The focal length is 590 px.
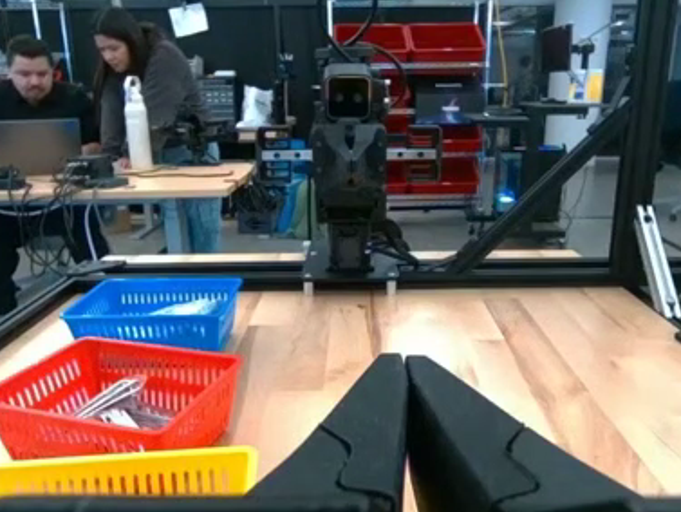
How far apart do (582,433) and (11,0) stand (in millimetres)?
4584

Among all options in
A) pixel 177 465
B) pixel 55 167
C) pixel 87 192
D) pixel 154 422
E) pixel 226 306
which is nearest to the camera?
pixel 177 465

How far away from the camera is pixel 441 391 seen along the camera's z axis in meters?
0.09

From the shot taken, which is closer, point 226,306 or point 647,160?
point 226,306

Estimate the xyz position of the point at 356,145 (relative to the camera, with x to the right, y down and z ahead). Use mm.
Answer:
(16, -108, 584)

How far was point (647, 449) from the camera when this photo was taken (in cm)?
41.4

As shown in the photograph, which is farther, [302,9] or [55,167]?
[302,9]

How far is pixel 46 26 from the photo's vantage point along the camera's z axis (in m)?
4.06

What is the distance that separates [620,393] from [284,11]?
4022 millimetres

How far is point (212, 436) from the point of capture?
0.43 m

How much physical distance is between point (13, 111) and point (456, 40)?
8.468 feet

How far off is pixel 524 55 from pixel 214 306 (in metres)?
3.97

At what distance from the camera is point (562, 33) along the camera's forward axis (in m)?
3.75

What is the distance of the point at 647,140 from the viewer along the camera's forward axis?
72.2cm

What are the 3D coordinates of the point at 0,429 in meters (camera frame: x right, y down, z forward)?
(-0.230, 0.118, 0.392)

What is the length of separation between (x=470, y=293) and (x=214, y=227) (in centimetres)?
237.1

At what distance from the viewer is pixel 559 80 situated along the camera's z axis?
12.398 ft

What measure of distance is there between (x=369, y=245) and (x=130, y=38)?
223.2 centimetres

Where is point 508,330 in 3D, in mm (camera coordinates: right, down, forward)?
(183, 81, 631)

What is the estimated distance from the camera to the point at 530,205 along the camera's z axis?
0.77m

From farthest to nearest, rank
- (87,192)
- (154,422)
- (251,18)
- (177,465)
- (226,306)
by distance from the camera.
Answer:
(251,18)
(87,192)
(226,306)
(154,422)
(177,465)

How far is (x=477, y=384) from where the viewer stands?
514 millimetres

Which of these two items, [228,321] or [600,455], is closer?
[600,455]
